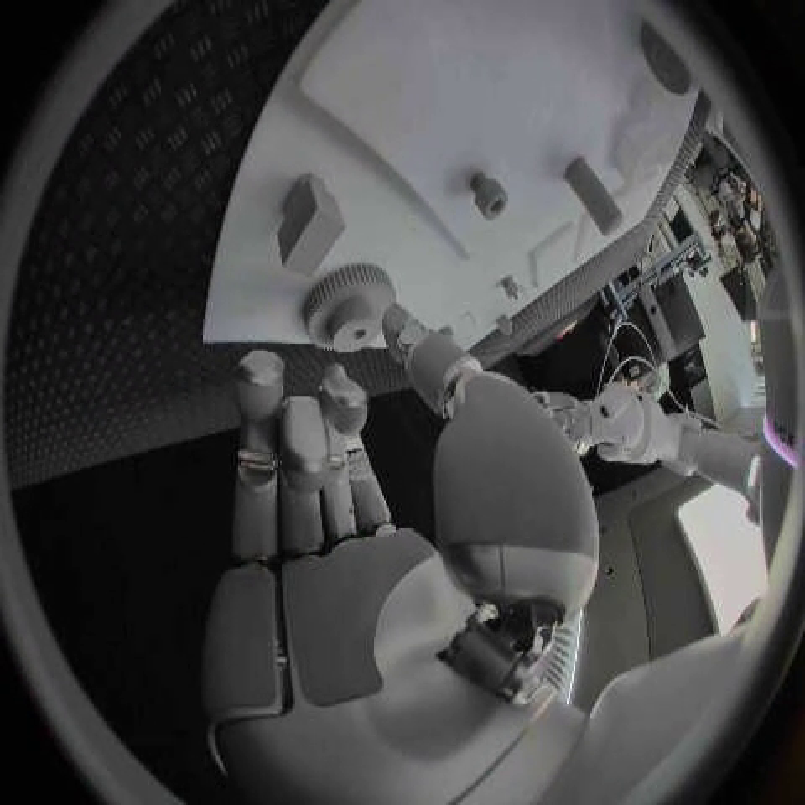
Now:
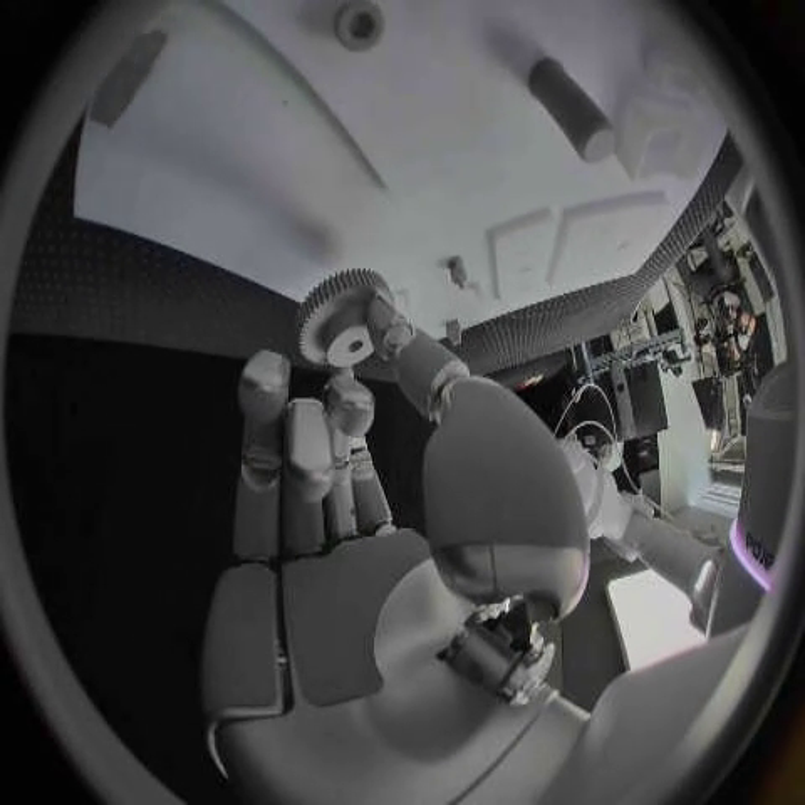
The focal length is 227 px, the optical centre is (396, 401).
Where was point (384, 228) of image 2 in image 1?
[461, 279]
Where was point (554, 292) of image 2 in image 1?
[578, 264]
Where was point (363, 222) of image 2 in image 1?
[448, 280]
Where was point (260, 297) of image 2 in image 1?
[362, 353]
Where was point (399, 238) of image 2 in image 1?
[471, 281]
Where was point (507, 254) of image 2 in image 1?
[543, 260]
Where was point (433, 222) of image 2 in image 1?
[494, 262]
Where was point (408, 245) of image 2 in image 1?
[475, 282]
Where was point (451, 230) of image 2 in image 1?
[505, 262]
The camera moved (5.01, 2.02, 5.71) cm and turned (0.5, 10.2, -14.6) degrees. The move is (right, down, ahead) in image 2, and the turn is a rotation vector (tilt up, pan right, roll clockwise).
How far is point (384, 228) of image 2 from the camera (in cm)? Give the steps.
Match in image 1: (461, 279)
Lens distortion: too large to triangulate
Depth ≈ 13.1 cm
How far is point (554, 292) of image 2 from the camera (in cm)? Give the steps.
Match in image 1: (578, 264)
Lens distortion: too large to triangulate
Depth ≈ 24.2 cm
